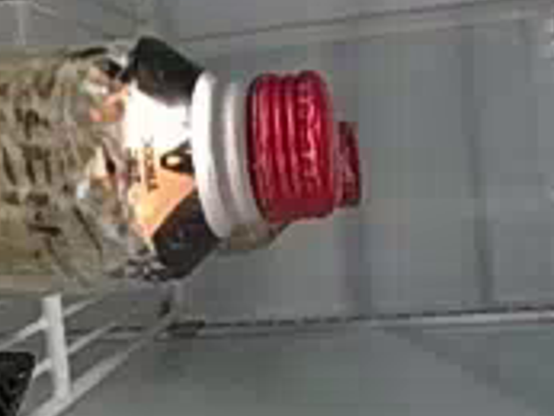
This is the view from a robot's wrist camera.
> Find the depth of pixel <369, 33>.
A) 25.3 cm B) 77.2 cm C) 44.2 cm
C
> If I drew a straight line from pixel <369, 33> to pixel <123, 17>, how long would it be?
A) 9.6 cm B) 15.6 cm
B
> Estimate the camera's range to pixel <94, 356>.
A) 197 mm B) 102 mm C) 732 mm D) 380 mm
D
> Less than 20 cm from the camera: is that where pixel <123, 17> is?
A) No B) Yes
A
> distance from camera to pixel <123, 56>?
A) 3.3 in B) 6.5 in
B
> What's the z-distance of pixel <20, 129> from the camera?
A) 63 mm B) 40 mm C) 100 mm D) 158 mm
D
